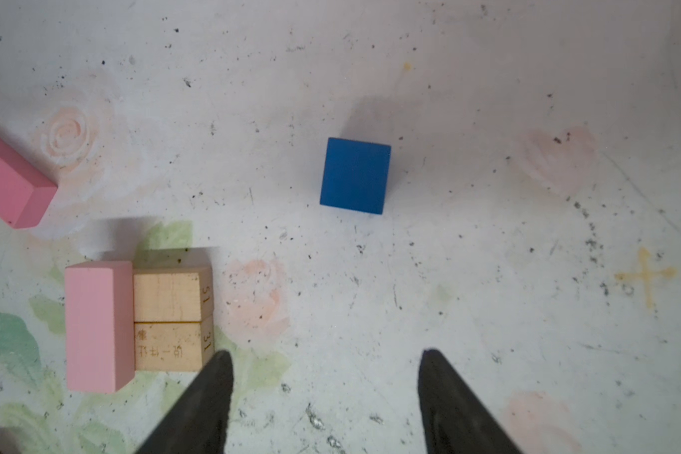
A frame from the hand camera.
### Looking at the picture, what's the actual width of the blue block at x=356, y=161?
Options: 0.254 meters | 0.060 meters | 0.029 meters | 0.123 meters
0.029 meters

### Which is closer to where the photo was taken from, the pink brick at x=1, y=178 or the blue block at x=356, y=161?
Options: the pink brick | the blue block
the blue block

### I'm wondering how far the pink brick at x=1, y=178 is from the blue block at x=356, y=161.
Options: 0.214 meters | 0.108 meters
0.214 meters

